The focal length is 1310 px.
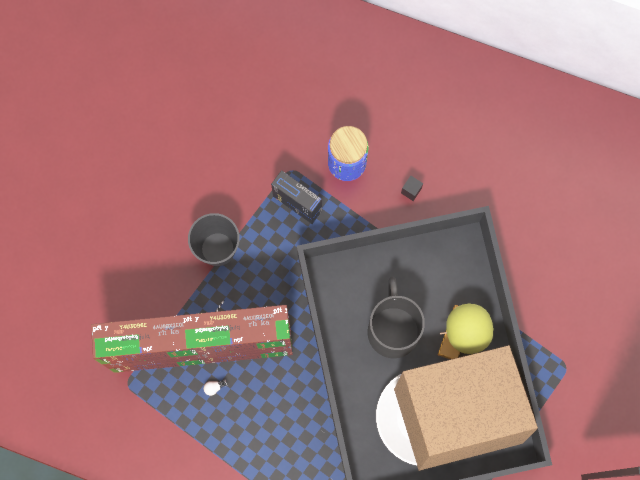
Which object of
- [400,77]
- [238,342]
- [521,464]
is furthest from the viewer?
[400,77]

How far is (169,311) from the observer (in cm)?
204.7

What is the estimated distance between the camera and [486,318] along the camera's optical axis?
6.417 feet

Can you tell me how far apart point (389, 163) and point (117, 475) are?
646 millimetres

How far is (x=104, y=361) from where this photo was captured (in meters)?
1.880

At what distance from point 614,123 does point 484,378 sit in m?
0.497

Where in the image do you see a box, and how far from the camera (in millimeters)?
[296, 197], 1996 millimeters

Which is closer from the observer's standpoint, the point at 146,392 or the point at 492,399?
the point at 492,399

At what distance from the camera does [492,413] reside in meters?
1.885

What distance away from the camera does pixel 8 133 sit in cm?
210.5

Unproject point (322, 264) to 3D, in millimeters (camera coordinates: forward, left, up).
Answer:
(2058, -4, -38)

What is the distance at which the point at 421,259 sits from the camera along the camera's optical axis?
205.9 centimetres

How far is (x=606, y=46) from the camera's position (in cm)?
198.2

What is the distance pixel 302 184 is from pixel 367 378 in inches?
12.81

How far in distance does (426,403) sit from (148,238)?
52.1 cm

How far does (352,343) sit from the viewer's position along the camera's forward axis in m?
2.033

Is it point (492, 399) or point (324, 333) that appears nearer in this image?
point (492, 399)

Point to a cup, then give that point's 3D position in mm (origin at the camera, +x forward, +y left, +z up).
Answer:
(213,239), at (2065, 168, 1)

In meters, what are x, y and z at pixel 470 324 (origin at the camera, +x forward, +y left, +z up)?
(1.944, -0.223, -0.125)
